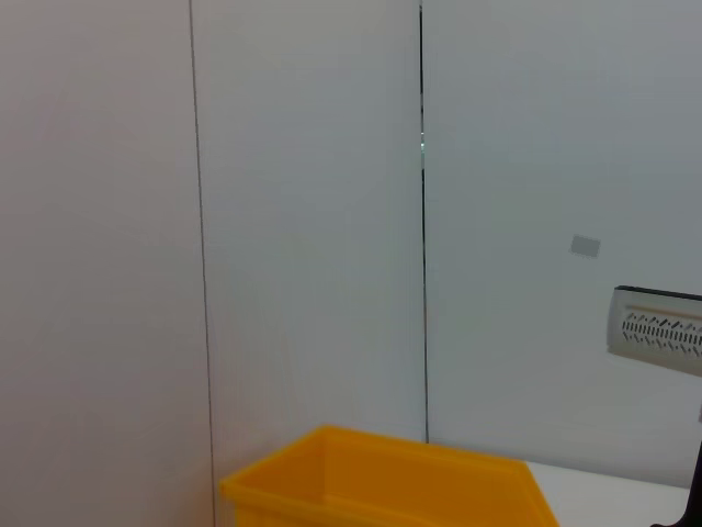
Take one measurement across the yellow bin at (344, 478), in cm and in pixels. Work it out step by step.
Real size ≈ 22.4 cm
Opposite edges: (229, 477), (532, 477)
Apparent size = 532 - 229 = 303 px
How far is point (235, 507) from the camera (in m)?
0.483
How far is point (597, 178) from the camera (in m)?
0.765
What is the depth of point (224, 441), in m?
0.553
